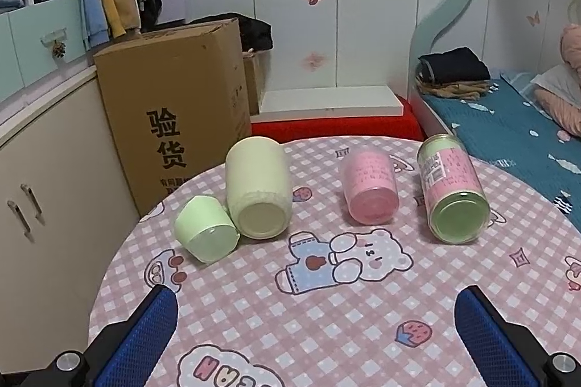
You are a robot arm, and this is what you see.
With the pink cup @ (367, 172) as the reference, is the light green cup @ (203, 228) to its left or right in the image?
Left.
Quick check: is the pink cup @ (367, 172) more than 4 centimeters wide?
Yes.
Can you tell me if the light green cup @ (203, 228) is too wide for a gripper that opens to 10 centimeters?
No.
